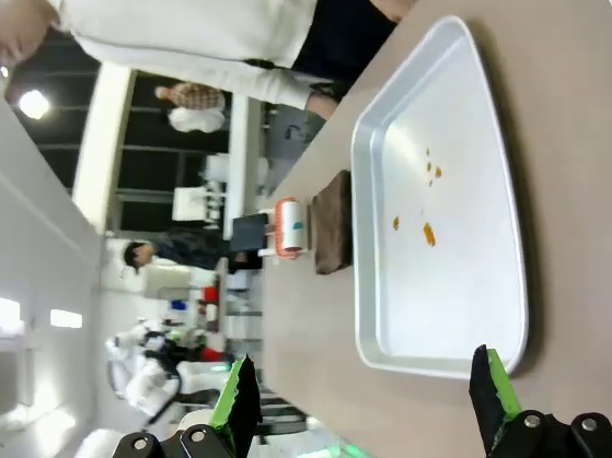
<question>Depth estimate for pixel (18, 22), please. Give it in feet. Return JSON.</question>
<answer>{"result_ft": 1.8}</answer>
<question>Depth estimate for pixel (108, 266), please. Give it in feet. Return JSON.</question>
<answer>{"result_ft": 18.9}</answer>
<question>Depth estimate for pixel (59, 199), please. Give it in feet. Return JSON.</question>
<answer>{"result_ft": 12.8}</answer>
